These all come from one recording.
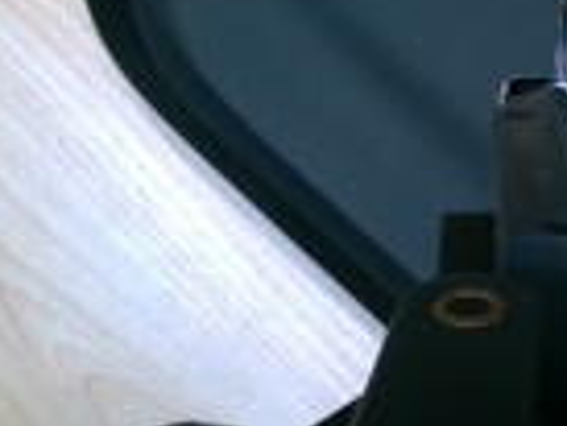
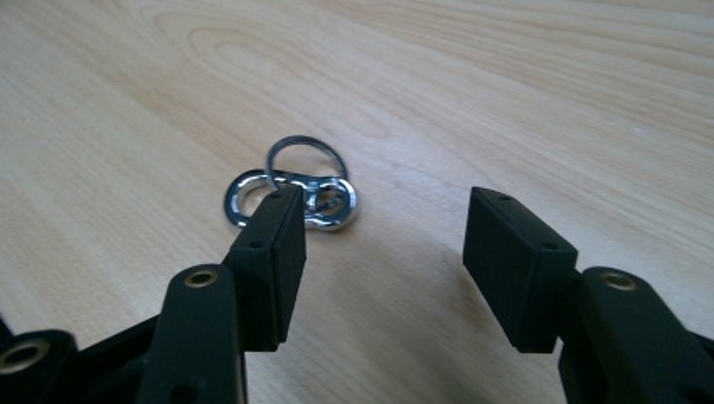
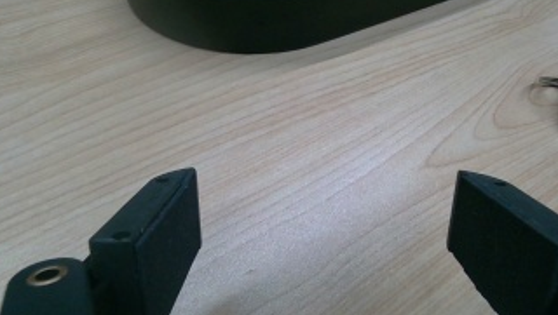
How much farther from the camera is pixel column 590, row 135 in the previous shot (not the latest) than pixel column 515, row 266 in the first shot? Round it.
0.05 m
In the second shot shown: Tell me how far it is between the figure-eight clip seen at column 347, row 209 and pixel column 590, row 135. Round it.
roughly 0.09 m
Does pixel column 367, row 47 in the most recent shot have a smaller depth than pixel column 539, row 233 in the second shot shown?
no
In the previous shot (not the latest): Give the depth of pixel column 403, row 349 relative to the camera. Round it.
roughly 0.10 m
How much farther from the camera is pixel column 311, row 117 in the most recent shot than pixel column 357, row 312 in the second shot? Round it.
0.06 m
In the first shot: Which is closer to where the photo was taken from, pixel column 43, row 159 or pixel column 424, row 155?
pixel column 424, row 155
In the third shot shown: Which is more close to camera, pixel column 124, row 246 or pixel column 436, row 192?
pixel column 124, row 246
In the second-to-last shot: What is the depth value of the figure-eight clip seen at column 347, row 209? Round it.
roughly 0.12 m
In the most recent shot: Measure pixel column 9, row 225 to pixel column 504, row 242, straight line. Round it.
roughly 0.15 m
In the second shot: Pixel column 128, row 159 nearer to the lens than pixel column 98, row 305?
no
